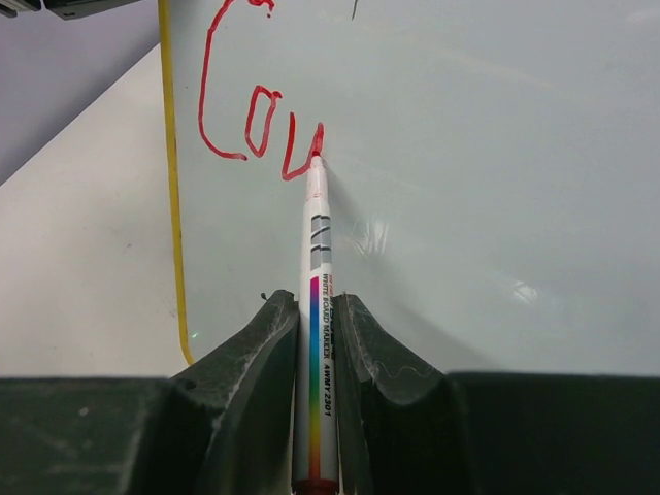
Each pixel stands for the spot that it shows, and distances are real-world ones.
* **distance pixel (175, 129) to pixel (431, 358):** 0.163 m
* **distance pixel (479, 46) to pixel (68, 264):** 0.383 m
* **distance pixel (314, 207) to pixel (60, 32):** 0.448 m
